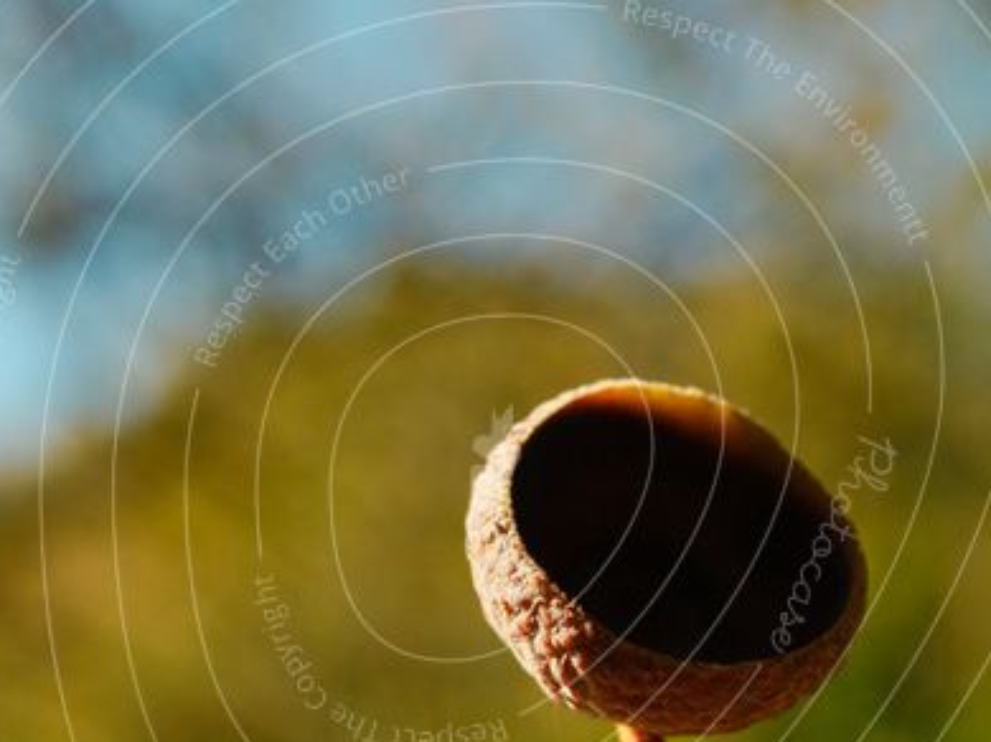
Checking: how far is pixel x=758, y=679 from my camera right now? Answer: around 140 mm
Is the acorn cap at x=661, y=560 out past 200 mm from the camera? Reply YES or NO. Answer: NO
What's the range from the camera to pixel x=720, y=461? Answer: around 148 mm
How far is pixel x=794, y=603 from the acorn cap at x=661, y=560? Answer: around 7 mm
